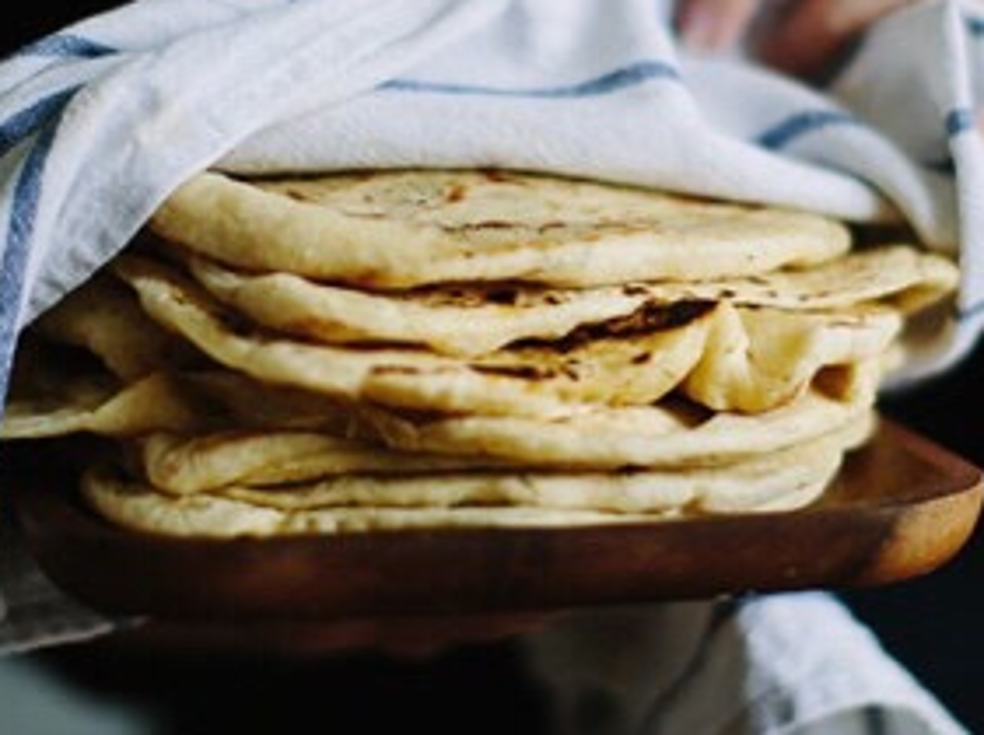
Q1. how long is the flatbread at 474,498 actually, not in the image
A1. approximately 16.7 centimeters

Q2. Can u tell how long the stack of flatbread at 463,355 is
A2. approximately 21.8 centimeters

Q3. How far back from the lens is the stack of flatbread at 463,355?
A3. approximately 49.5 centimeters

